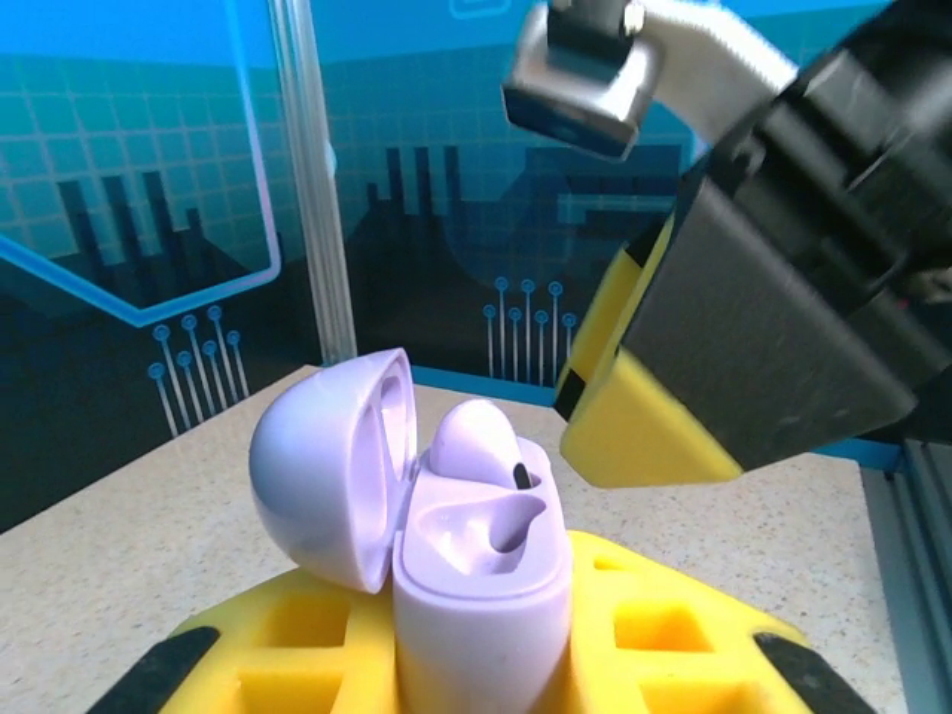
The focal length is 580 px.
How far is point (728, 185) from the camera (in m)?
0.116
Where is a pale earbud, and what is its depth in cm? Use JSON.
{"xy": [473, 446], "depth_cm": 8.9}
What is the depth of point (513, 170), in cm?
68.8
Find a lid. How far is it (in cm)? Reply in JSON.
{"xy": [332, 460], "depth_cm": 6.7}
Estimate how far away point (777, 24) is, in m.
0.529
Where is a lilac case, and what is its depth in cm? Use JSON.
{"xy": [473, 543], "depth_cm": 7.7}
